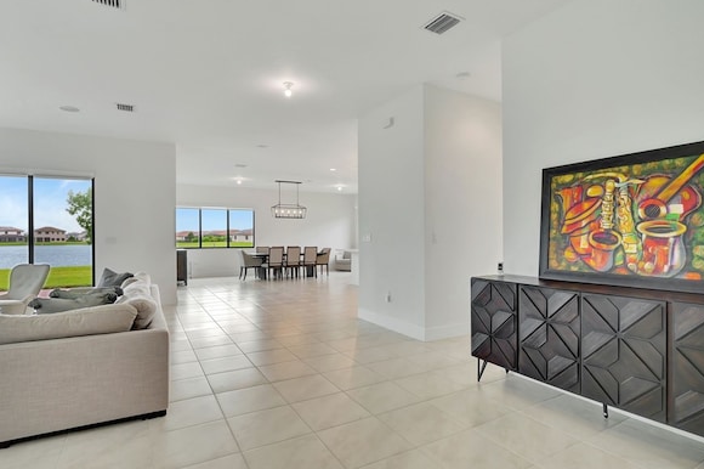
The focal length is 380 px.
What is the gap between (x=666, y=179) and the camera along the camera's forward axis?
230 cm

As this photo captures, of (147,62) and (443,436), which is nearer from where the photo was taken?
(443,436)

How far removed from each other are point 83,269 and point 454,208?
600cm

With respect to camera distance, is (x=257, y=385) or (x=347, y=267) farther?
(x=347, y=267)

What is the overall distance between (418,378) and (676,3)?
3068 millimetres

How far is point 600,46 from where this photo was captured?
2.73m

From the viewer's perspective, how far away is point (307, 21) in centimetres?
307

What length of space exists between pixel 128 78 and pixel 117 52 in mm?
612

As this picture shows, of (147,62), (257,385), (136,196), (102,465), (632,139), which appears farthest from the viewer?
(136,196)

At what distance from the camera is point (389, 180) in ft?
16.3

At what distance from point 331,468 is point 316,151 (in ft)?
20.8

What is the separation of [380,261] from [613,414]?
302 cm

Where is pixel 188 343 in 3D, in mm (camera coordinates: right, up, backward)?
(-1866, -1243, -4359)

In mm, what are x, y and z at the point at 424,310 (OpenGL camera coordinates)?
(823, -868, -4380)

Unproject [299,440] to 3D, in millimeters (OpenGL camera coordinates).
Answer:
(-311, -1210, -2237)

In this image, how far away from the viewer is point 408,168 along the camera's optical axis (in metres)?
4.62

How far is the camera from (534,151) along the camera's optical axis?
317 centimetres

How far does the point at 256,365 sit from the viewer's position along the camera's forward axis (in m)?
3.58

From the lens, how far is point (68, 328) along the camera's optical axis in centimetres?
240

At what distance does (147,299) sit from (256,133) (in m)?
4.13

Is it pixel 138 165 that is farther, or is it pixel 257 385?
pixel 138 165

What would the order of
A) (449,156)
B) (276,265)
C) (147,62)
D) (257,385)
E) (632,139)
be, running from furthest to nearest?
(276,265), (449,156), (147,62), (257,385), (632,139)

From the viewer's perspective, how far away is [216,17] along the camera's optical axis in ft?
9.86
